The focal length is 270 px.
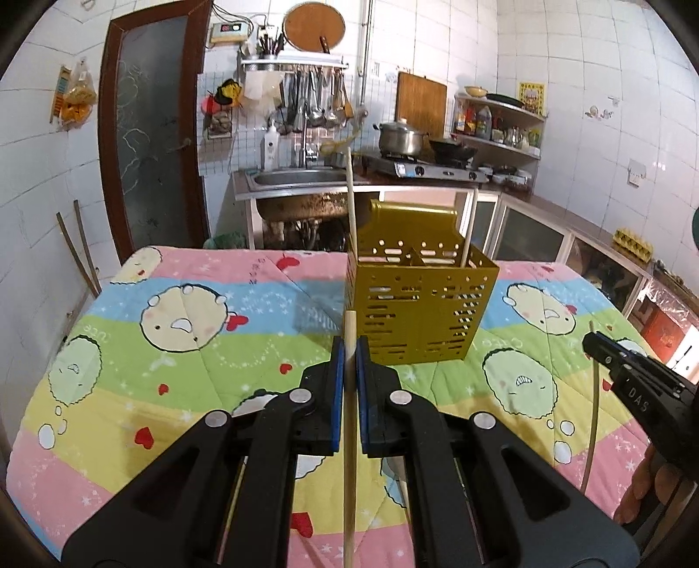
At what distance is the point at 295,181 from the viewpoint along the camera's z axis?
112.7cm

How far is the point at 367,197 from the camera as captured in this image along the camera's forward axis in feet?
3.834

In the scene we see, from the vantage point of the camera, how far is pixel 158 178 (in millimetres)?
1142

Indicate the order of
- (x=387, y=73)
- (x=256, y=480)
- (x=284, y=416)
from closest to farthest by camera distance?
(x=256, y=480) → (x=284, y=416) → (x=387, y=73)

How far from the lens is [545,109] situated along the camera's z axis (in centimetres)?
134.1

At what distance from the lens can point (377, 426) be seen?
68 mm

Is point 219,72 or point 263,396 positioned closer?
point 263,396

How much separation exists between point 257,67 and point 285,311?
1324 millimetres

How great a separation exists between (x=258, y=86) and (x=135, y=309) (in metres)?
1.186

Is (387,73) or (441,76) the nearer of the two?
(387,73)

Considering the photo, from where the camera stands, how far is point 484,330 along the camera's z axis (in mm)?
349

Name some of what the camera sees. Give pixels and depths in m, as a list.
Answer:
- gold holder [419,306]: 0.255 m
- upright chopstick [349,437]: 0.100 m
- cartoon quilt [196,332]: 0.302 m

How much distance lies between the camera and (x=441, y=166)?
51.32 inches

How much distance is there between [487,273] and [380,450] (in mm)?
229

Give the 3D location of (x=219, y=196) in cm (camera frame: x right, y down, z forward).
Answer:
(-72.9, -45.7, 134.6)

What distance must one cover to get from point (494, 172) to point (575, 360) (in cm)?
198.5

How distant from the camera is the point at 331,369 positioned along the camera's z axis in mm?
93

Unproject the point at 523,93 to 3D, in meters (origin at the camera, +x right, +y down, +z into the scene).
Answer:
(1.416, -1.500, 1.461)
